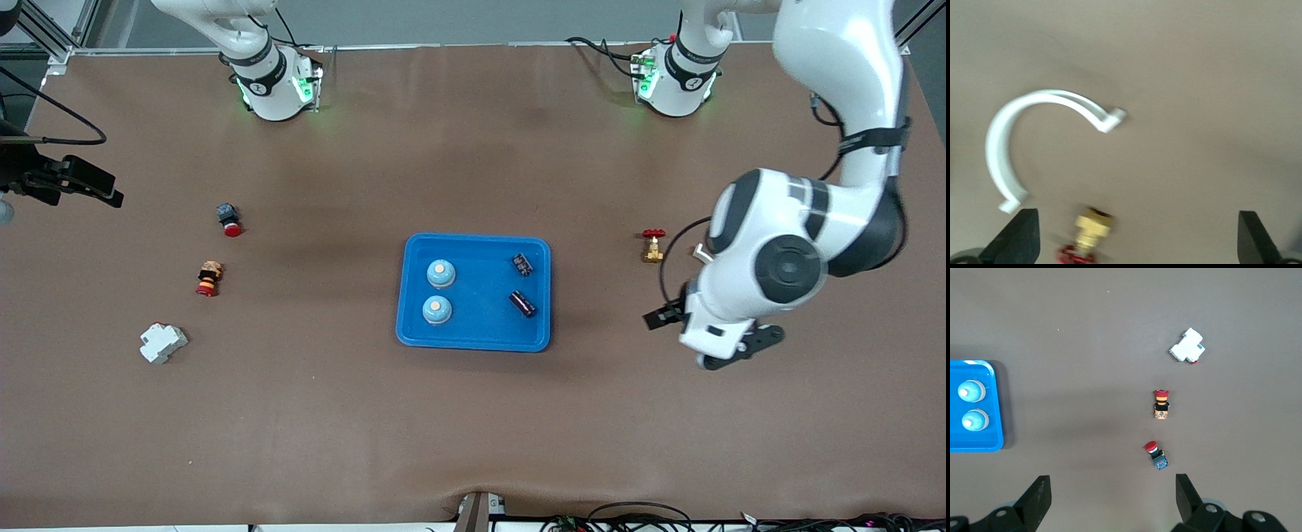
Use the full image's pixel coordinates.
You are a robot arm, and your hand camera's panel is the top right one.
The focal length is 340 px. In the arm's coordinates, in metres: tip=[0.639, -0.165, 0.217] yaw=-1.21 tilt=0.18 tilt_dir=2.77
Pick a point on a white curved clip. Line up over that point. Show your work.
White curved clip: at (998, 142)
Going straight down, the gripper lands at: (1174, 112)
Error right in the image ≈ -0.211 m
Error up in the image ≈ -0.038 m
Image right, in the arm's axes = (cos(yaw), sin(yaw)) = (cos(-1.21), sin(-1.21)) = (0.353, -0.936)
Image up, in the arm's axes = (-sin(yaw), cos(yaw)) = (0.936, 0.353)
Move = error right × image right + error up × image up = -0.211 × (0.353, -0.936) + (-0.038) × (0.936, 0.353) = (-0.110, 0.184) m
New position = tip + move = (0.639, -0.165) + (-0.110, 0.184) = (0.529, 0.019) m
Distance to move = √((-0.110)² + 0.184²) = 0.214 m
Lined up before the move (within 0.02 m)? 0.214 ≥ 0.02, so no
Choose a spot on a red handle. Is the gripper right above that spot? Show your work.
Red handle: at (1077, 261)
Going straight down, the gripper lands at: (1174, 112)
Error right in the image ≈ -0.119 m
Error up in the image ≈ -0.186 m
Image right, in the arm's axes = (cos(yaw), sin(yaw)) = (cos(-1.21), sin(-1.21)) = (0.353, -0.936)
Image up, in the arm's axes = (-sin(yaw), cos(yaw)) = (0.936, 0.353)
Move = error right × image right + error up × image up = -0.119 × (0.353, -0.936) + (-0.186) × (0.936, 0.353) = (-0.216, 0.046) m
New position = tip + move = (0.639, -0.165) + (-0.216, 0.046) = (0.423, -0.119) m
Distance to move = √((-0.216)² + 0.046²) = 0.221 m
Lined up (within 0.02 m)? 0.221 ≥ 0.02, so no
